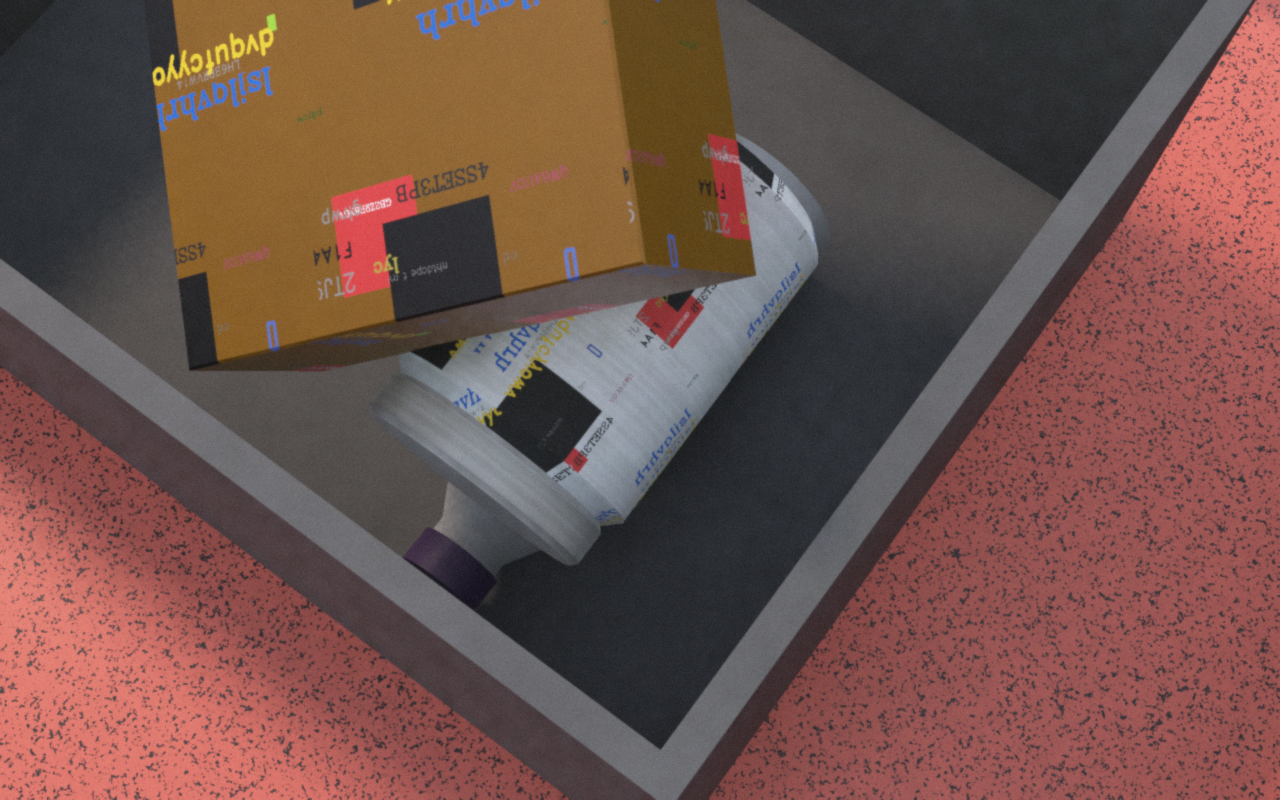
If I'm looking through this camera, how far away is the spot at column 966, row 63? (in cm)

64.9 centimeters.

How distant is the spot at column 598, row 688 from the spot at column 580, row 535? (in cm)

12.1 centimeters.

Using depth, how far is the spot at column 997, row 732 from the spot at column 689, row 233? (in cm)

26.7 centimeters.

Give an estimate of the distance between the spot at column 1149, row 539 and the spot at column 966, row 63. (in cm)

18.4 centimeters.

